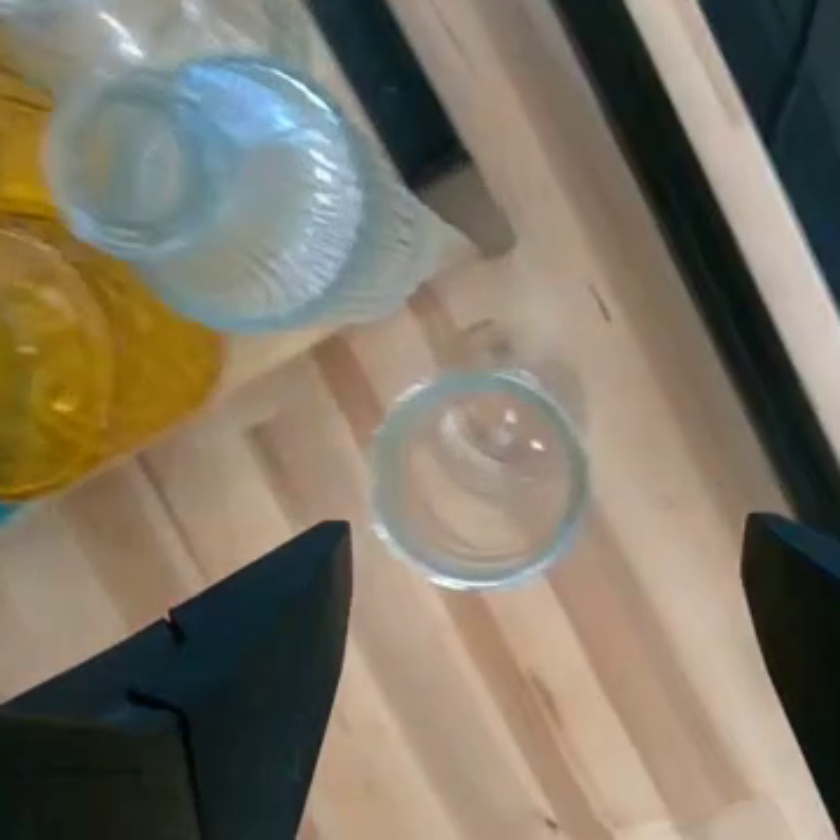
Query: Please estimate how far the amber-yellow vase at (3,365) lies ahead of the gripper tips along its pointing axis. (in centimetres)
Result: Approx. 6.3 cm.
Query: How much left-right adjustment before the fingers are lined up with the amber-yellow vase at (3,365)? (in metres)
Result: I'd say 0.114 m left.
